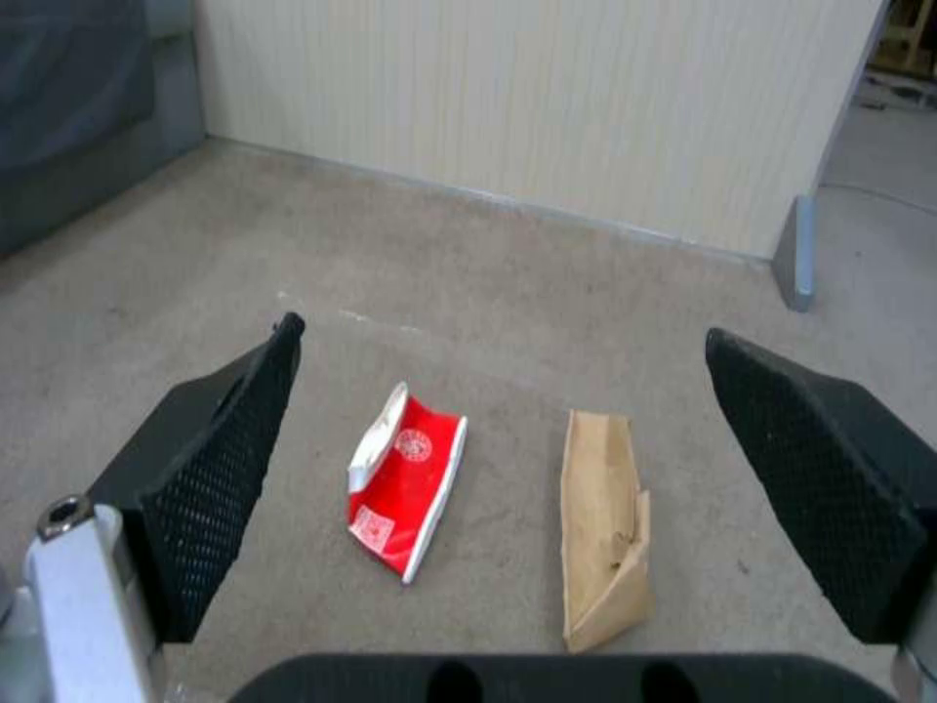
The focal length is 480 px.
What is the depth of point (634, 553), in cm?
39.5
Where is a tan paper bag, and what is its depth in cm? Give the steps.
Location: (603, 501)
Edges: (562, 531), (649, 529)
Size in pixels = √((649 − 562)² + (531 − 529)²) = 87 px
Physical size ≈ 7.6 cm
Depth = focal length × physical size ÷ size in pixels = 480 × 7.6 ÷ 87 = 41.9 cm
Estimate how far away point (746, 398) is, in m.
0.106
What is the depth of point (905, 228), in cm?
119.9
